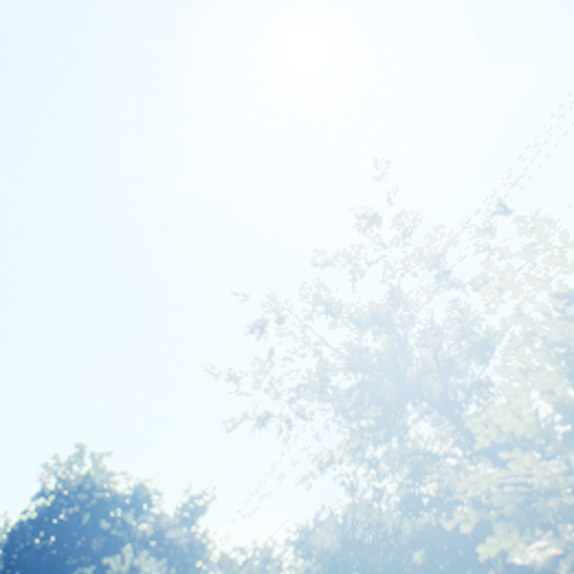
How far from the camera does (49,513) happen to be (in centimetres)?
4945

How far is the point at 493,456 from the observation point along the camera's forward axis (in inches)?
1344

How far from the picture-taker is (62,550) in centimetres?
5005

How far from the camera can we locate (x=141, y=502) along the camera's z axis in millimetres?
51405

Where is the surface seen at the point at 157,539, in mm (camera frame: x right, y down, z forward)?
(-8500, 17599, 51408)

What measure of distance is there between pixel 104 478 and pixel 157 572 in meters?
10.8

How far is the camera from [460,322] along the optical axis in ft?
110

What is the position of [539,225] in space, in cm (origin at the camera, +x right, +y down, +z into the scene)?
(159, -39, 417)

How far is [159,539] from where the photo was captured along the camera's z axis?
51515mm

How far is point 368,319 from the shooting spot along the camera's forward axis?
30496 millimetres

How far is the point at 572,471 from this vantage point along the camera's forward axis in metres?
3.86

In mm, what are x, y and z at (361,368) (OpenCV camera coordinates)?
(3776, 3790, 33001)

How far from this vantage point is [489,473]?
4632mm
